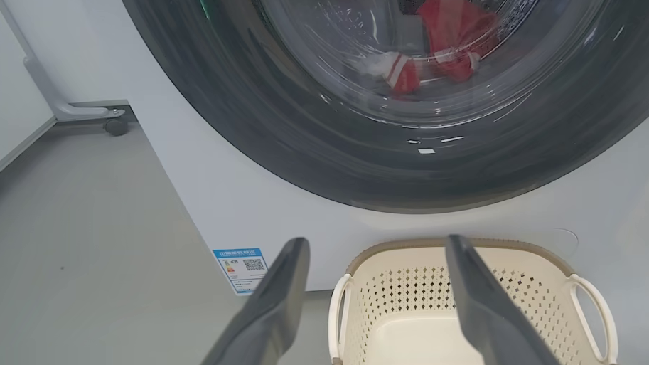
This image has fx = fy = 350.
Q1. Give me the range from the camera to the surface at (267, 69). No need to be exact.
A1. About 11 in.

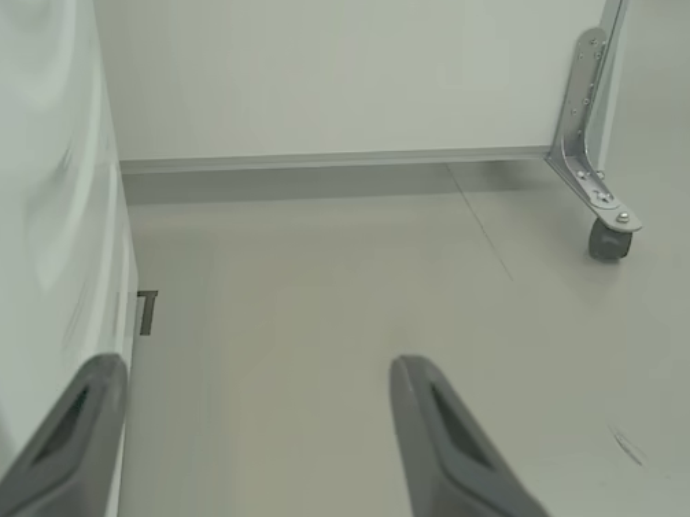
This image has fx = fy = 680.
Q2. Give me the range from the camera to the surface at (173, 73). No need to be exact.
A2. About 30 in.

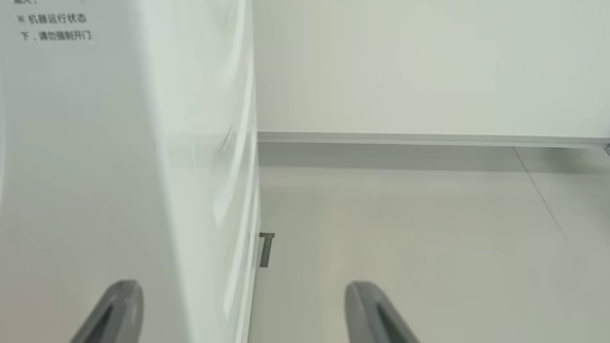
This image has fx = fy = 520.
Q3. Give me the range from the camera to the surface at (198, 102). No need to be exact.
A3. About 11 in.

